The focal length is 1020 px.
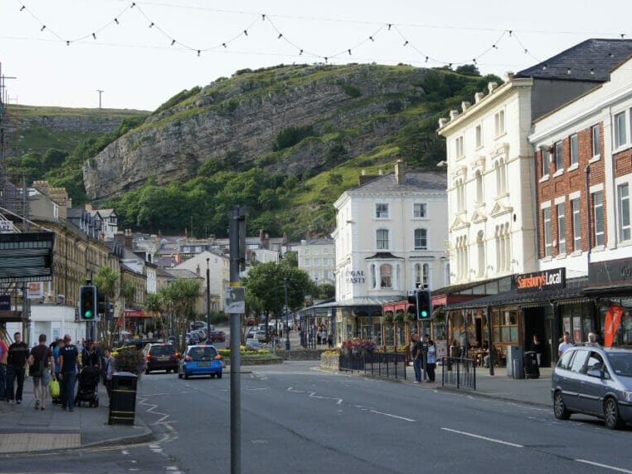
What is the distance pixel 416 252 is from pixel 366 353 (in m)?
30.0

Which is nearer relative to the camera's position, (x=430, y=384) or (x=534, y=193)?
(x=430, y=384)

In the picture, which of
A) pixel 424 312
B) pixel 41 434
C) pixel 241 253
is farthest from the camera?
pixel 424 312

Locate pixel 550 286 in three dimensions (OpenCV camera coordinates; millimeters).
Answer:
(8889, 1861, 39116)

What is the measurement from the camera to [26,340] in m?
48.0

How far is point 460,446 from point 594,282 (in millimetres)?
20238

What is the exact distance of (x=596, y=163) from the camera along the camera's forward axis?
131ft

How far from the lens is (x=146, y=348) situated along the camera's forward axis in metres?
53.7

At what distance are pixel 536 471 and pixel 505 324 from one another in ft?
115

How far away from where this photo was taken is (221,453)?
55.8 feet

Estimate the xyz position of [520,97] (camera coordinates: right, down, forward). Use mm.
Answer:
(9369, -6366, 47162)

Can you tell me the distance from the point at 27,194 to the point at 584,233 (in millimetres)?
37222

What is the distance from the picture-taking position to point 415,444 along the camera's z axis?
17.6 metres

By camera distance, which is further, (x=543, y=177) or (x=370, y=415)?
(x=543, y=177)

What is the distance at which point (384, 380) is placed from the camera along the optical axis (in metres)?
42.6

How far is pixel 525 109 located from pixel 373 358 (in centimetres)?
1341

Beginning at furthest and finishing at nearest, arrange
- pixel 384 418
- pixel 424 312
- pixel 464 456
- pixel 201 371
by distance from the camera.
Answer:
pixel 201 371, pixel 424 312, pixel 384 418, pixel 464 456

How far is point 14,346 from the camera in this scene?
26413 millimetres

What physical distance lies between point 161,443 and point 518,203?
3146 centimetres

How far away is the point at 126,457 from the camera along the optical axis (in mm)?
16462

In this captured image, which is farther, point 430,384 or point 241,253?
point 430,384

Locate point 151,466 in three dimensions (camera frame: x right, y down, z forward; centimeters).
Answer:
(-248, 346, 1538)

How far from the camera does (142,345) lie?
6666 cm
